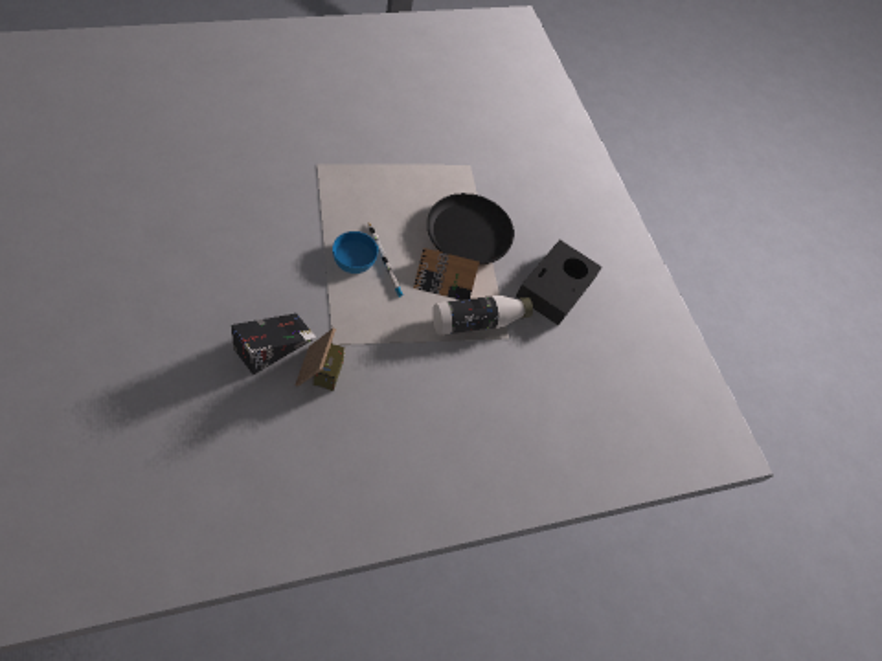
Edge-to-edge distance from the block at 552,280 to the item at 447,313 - 0.5 inches
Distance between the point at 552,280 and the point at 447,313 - 7.5 inches
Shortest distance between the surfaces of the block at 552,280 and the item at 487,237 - 2.1 inches
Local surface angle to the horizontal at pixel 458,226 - 0 degrees
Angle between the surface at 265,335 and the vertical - 58 degrees
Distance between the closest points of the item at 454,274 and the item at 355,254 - 2.6 inches
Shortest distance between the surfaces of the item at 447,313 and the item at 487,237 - 2.7 inches
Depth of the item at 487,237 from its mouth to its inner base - 0.6 inches
